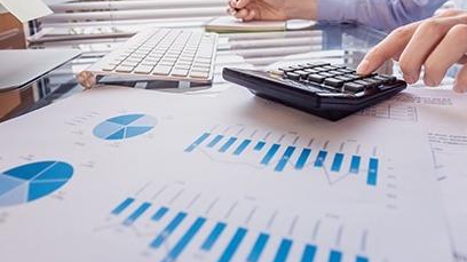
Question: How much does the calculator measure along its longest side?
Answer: about 16.5 cm

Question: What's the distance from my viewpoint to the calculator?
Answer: about 44.7 cm

